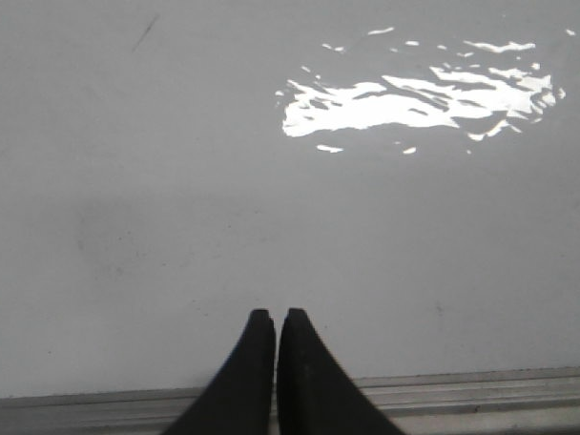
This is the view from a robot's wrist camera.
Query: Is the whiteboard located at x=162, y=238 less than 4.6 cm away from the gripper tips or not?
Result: no
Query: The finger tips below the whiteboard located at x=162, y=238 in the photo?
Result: yes
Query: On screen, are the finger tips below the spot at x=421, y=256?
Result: yes
